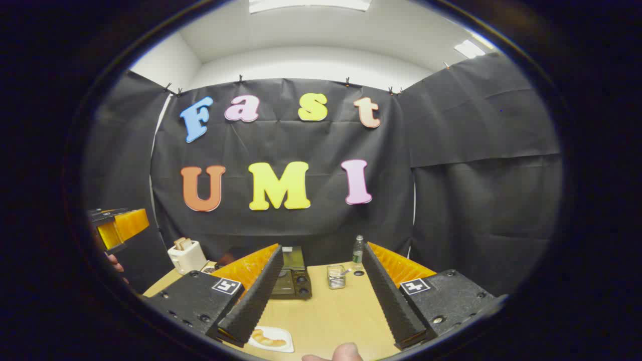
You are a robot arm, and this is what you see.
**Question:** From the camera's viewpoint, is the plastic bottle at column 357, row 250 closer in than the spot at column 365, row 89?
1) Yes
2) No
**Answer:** 1

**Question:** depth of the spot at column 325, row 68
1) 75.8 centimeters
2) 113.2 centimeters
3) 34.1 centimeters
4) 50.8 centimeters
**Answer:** 2

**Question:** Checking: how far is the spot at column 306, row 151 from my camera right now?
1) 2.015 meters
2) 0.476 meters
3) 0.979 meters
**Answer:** 3

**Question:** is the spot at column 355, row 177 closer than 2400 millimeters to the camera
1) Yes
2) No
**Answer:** 1

